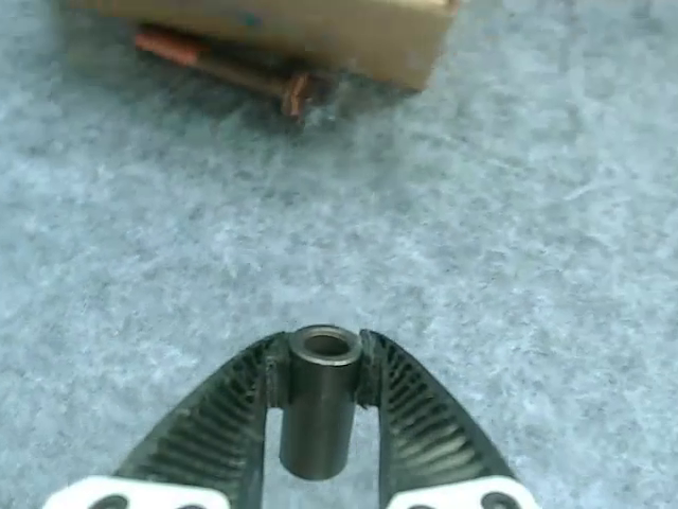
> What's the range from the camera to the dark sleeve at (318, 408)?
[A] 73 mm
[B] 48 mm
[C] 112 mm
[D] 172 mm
[C]
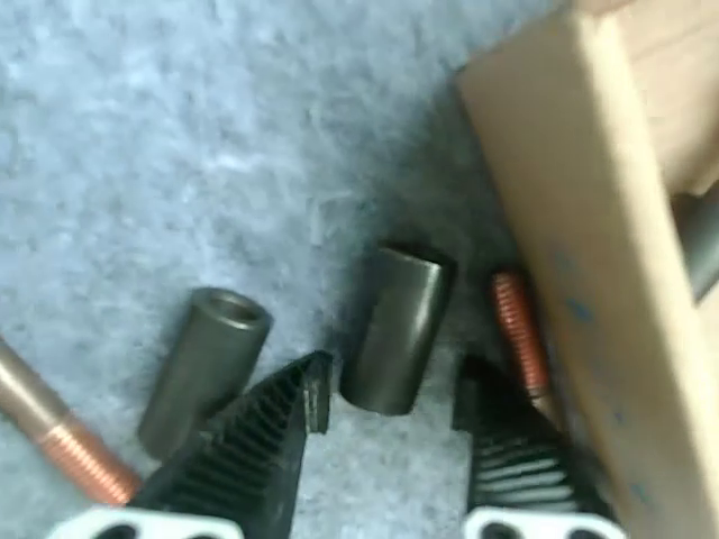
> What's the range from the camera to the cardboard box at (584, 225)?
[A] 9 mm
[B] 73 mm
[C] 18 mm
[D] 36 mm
[B]
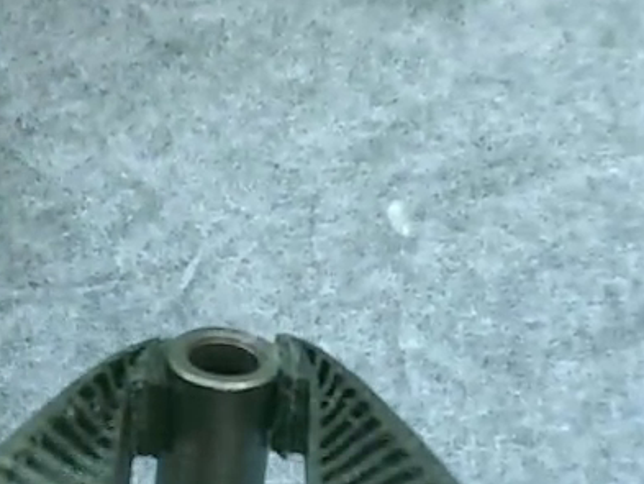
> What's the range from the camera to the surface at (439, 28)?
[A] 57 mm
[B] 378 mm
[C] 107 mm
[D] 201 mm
[D]
